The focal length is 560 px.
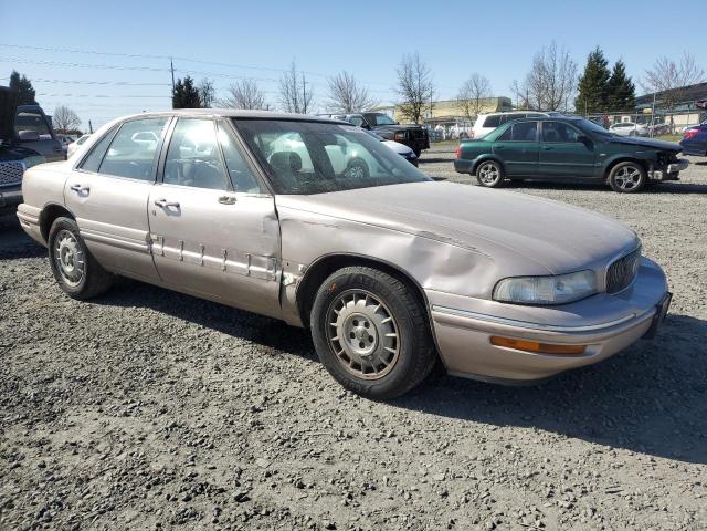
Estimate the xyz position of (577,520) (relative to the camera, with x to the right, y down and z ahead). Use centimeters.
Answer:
(86, 98, 216)

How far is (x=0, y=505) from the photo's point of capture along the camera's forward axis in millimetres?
2260

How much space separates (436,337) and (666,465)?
3.77ft

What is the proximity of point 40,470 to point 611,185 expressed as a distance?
37.2 ft

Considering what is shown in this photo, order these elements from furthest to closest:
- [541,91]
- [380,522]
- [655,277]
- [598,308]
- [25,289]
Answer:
[541,91], [25,289], [655,277], [598,308], [380,522]

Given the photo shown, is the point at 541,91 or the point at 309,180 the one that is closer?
the point at 309,180

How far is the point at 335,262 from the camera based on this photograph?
317cm

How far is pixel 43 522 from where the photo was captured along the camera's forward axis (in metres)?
2.16

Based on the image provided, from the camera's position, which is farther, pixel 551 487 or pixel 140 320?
pixel 140 320

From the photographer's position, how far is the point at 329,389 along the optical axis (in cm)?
325

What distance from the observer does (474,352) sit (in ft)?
8.87

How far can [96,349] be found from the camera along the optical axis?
383 centimetres

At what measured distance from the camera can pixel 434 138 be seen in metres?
47.6

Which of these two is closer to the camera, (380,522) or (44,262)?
(380,522)

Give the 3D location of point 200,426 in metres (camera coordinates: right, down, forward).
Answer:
(-0.78, 0.82, 2.86)

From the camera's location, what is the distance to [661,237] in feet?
22.8

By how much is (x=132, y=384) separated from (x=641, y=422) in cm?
281

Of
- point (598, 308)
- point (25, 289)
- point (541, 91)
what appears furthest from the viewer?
point (541, 91)

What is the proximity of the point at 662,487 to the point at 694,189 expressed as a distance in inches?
435

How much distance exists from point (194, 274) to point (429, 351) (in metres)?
1.71

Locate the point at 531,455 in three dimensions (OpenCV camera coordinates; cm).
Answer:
(82, 87, 260)

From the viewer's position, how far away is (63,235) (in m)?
4.78

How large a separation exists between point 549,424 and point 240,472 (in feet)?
5.08
